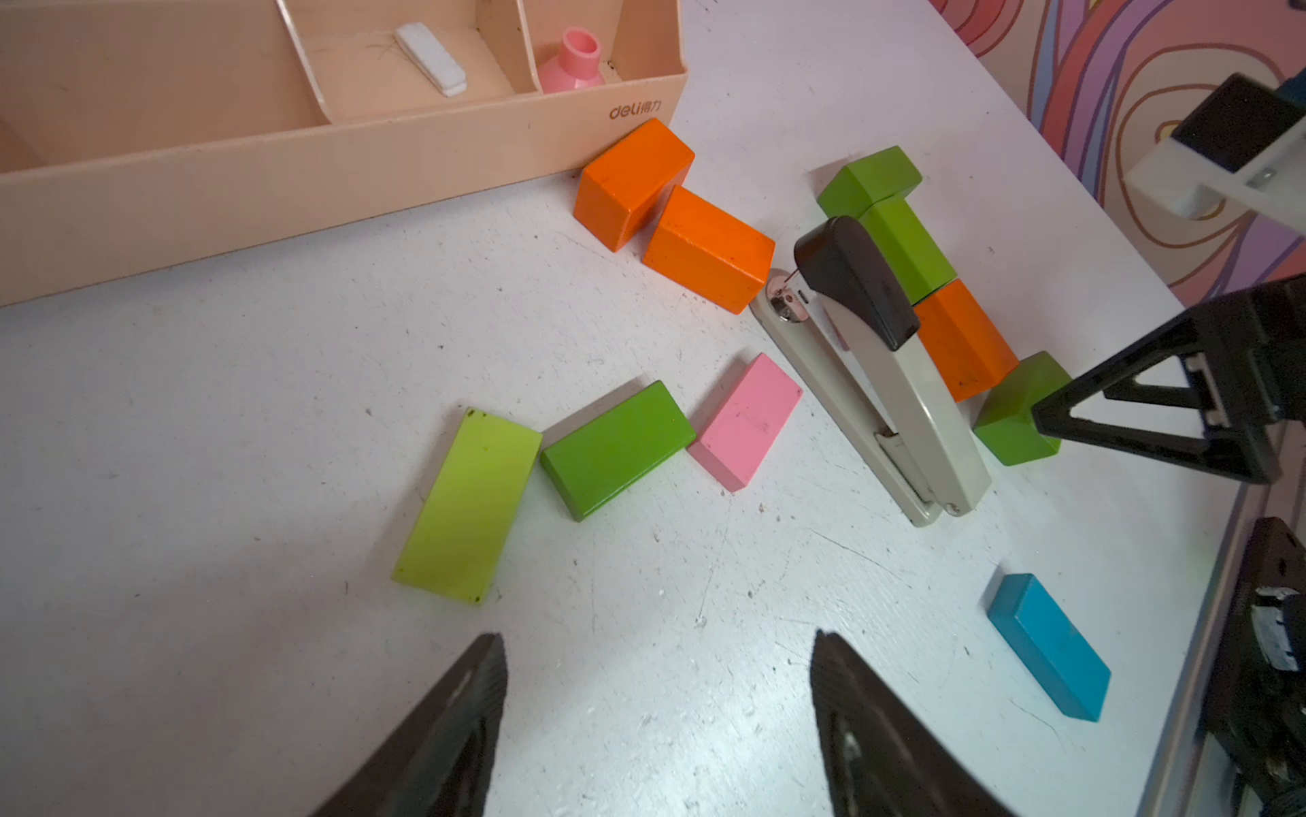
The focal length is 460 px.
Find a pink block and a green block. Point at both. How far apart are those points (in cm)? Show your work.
Pink block: pixel (732, 446), depth ≈ 20.1 cm
Green block: pixel (628, 440), depth ≈ 18.6 cm
Gap in the image plane ≈ 4.5 cm
Depth gap = 20.1 - 18.6 = 1.5 cm
Distance = sqrt(gap in the image plane^2 + depth gap^2) = sqrt(4.5^2 + 1.5^2) = 4.7 cm
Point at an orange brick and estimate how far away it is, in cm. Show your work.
Pixel: (628, 180)
Opposite edges: (586, 228), (674, 135)
Size in the image = sqrt((674 - 586)^2 + (228 - 135)^2) = 128 px
Physical size ≈ 6.4 cm
Depth = focal length * physical size / size in the image = 460 * 6.4 / 128 = 23.0 cm
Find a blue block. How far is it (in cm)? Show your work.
Pixel: (1027, 617)
Opposite edges: (1028, 667), (1075, 629)
Size in the image = sqrt((1075 - 1028)^2 + (667 - 629)^2) = 60 px
Physical size ≈ 3.1 cm
Depth = focal length * physical size / size in the image = 460 * 3.1 / 60 = 23.8 cm
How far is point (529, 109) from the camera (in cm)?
19.0
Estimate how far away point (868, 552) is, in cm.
22.2
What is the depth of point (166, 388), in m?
0.153
